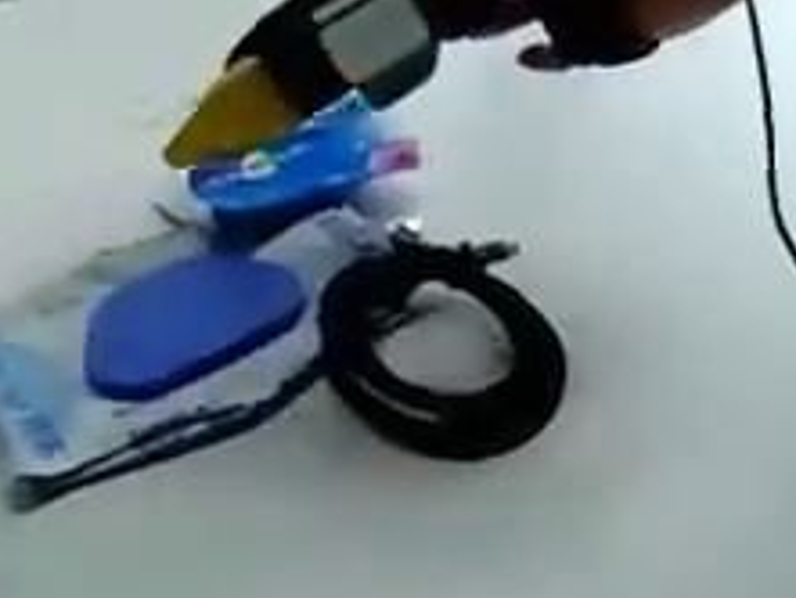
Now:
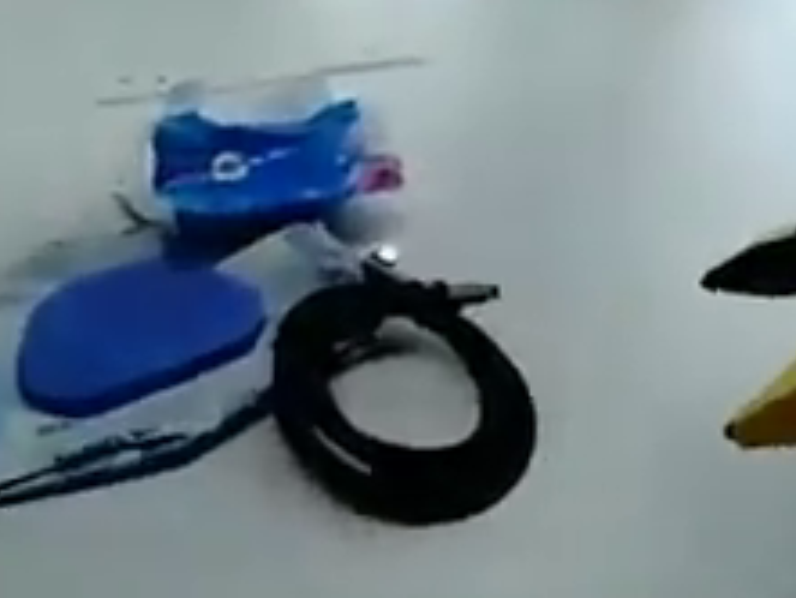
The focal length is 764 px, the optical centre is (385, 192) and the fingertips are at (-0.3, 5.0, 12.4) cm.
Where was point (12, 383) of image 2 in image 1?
[81, 377]
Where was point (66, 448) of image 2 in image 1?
[139, 427]
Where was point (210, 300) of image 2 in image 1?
[254, 285]
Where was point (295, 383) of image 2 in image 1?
[342, 348]
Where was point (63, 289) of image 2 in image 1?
[118, 290]
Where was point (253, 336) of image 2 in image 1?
[298, 312]
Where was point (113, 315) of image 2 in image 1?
[166, 307]
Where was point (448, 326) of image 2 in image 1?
[476, 283]
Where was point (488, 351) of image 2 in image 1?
[515, 301]
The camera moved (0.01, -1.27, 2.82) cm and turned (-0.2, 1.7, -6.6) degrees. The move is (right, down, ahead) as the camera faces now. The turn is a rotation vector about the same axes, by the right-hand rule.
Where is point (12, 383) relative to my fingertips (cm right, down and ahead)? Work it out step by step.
Match in image 1: (81, 377)
Lens distortion: too large to triangulate
Depth by eye ≈ 26.8 cm
Right of the camera ≈ -14.7 cm
Down from the camera ≈ 7.5 cm
From the fingertips = (right, down, depth) - fingertips = (-14.7, 7.5, 26.8) - (-0.3, 5.0, 12.4) = (-14.4, 2.5, 14.4) cm
Would closing now pinch that exact spot? no
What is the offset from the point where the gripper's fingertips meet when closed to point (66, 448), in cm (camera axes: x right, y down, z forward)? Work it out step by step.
Match in image 1: (139, 427)
Lens distortion: too large to triangulate
Depth by eye ≈ 24.4 cm
Right of the camera ≈ -11.3 cm
Down from the camera ≈ 9.1 cm
From the fingertips = (right, down, depth) - fingertips = (-11.3, 9.1, 24.4) - (-0.3, 5.0, 12.4) = (-11.0, 4.1, 12.0) cm
Would closing now pinch that exact spot? no
